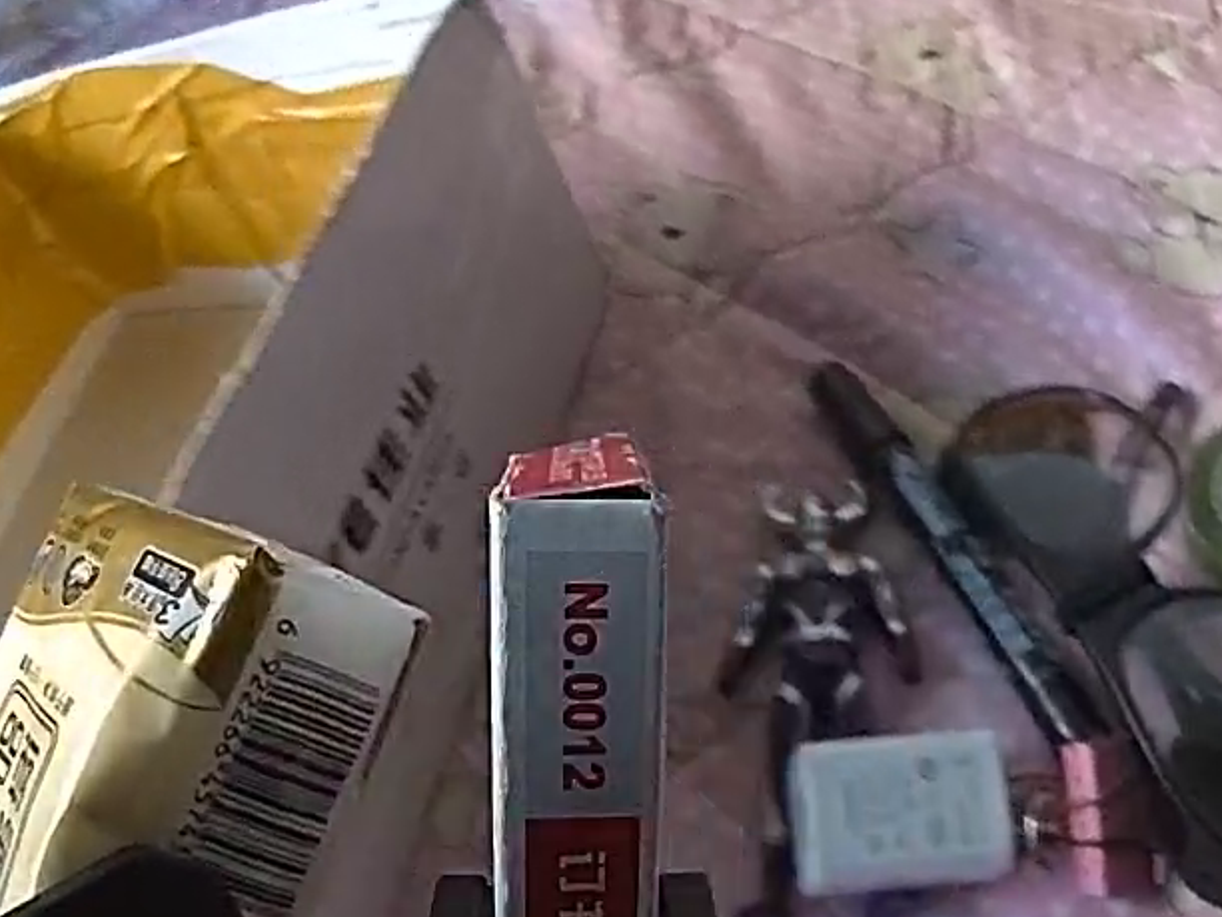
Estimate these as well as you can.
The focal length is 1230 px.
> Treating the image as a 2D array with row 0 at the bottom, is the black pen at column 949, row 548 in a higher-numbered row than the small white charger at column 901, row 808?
yes
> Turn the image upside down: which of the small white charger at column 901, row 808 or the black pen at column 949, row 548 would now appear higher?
the small white charger
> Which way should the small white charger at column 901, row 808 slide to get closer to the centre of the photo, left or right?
left
